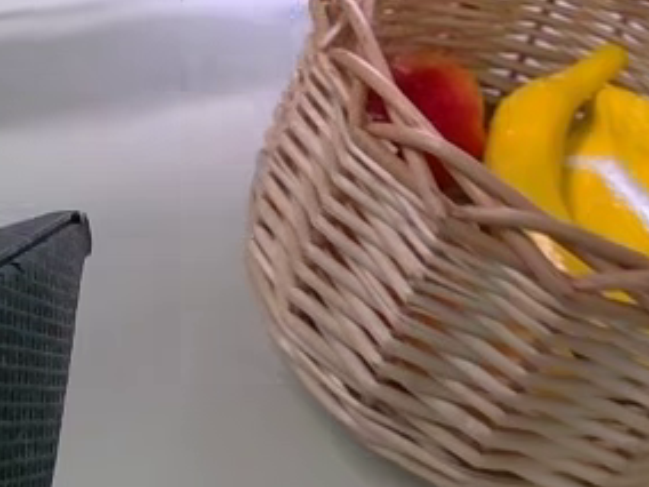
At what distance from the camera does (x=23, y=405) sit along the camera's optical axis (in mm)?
80

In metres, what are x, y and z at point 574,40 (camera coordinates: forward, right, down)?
(0.367, 0.102, -0.083)

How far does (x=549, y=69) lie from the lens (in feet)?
1.218

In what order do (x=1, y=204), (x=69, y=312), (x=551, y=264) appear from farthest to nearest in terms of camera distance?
(x=1, y=204) > (x=551, y=264) > (x=69, y=312)

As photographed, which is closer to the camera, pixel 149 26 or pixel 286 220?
pixel 286 220

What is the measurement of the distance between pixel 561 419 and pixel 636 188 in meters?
0.127

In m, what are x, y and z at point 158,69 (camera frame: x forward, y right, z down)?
(0.399, -0.074, -0.077)

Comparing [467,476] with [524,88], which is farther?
[524,88]

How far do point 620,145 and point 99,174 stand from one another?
19.7cm

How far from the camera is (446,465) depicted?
25.5 cm

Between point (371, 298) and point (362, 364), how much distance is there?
2.1cm

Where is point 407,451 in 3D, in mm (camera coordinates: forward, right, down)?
(258, 23, 58)

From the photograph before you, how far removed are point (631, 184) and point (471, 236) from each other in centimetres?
14.0

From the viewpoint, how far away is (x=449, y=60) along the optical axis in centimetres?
34.0

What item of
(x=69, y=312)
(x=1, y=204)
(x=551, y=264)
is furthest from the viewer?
(x=1, y=204)

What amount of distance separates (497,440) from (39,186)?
0.619ft

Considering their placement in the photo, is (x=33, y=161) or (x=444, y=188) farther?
(x=33, y=161)

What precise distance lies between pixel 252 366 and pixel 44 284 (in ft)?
0.672

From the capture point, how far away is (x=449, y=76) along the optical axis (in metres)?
0.329

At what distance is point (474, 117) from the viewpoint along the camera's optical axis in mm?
330

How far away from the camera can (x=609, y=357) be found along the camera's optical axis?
0.720 feet

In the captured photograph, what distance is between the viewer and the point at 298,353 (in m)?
0.275

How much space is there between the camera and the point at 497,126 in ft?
1.107
